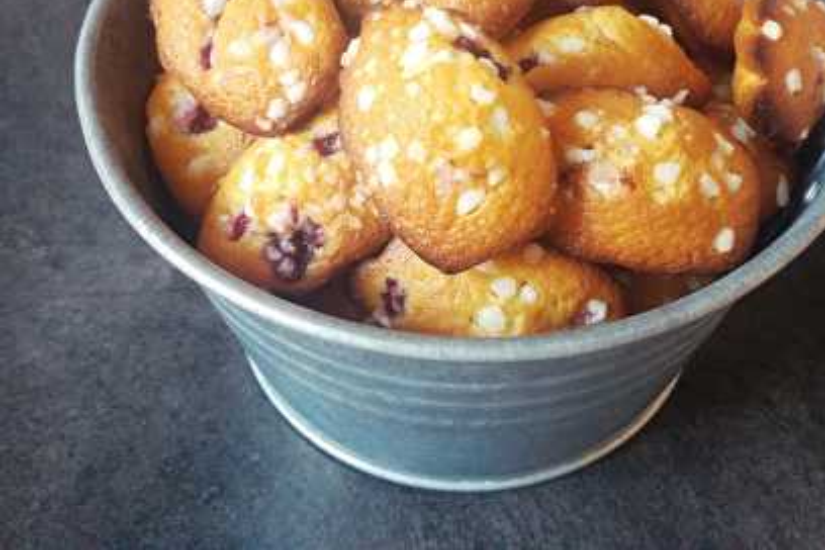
[request] Tell me how far into the scene the baked pastry at (x=445, y=136) sits, measured from the camera. Report lengths in mm.
[reply] around 369 millimeters
[request] longest dimension the baked pastry at (x=445, y=136)
Report lengths in mm.
[reply] around 65 millimeters
[request] 25 millimeters wide hole, the baked pastry at (x=445, y=136) pass or not
Write 1 for yes and 0 for no.
[reply] 0
